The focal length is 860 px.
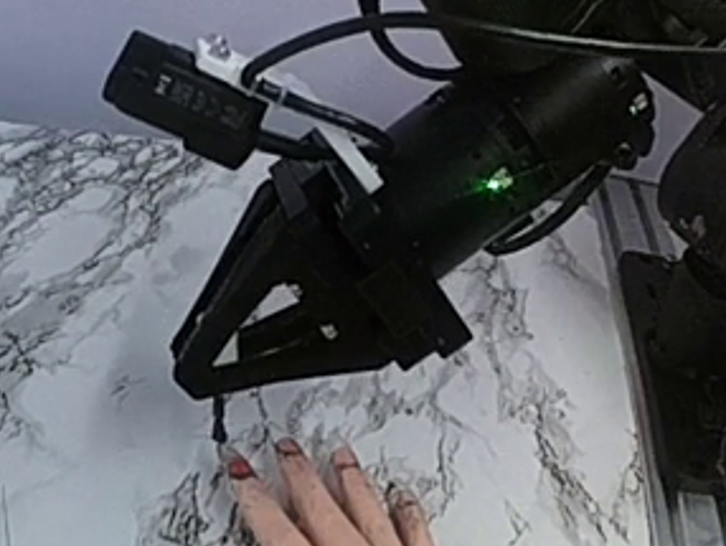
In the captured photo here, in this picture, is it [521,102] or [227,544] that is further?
[227,544]

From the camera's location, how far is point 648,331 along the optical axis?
1.599ft

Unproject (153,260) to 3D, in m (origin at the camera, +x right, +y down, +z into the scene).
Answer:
(-0.123, -0.008, 0.495)

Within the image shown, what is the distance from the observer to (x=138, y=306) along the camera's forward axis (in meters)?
0.46

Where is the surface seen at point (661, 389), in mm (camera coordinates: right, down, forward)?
(164, 62, 449)

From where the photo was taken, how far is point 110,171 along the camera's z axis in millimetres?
572

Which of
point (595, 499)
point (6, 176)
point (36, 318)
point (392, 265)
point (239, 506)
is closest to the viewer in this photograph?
point (392, 265)

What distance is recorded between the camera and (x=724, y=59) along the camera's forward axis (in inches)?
10.90

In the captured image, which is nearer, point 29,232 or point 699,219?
point 699,219

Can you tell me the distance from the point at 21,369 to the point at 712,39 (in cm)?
34.8

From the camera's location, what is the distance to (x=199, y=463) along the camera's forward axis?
1.235 ft

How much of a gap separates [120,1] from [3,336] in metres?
0.31

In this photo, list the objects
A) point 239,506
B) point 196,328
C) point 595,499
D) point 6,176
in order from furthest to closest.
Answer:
point 6,176 > point 595,499 > point 239,506 > point 196,328

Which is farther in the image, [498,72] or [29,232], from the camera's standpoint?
[29,232]

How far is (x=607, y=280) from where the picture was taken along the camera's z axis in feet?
1.76

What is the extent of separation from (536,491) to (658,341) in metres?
0.13

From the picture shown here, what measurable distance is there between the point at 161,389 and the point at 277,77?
0.20m

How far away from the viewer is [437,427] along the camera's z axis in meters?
0.41

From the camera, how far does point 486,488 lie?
38.5 centimetres

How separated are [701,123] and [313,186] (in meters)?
0.23

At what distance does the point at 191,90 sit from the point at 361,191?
0.212 feet

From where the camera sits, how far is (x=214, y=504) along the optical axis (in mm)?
358

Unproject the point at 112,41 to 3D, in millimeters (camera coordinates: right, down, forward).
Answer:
(-191, -182, 633)
